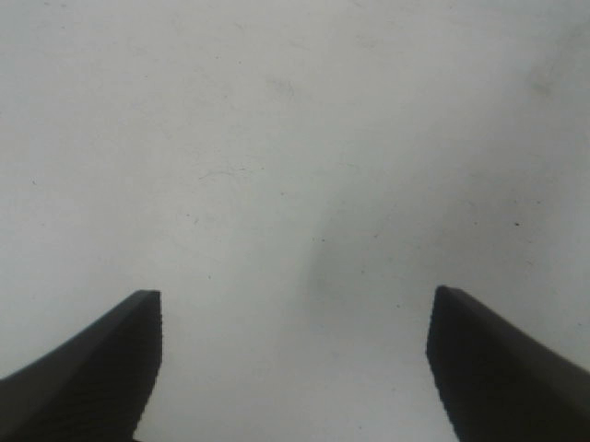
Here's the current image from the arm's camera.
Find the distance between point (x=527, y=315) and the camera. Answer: That's 25.1 centimetres.
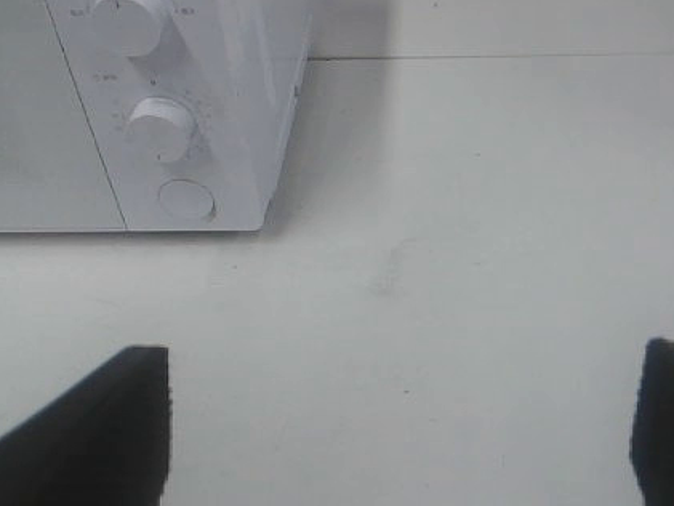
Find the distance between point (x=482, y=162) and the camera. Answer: That's 60.9 centimetres.
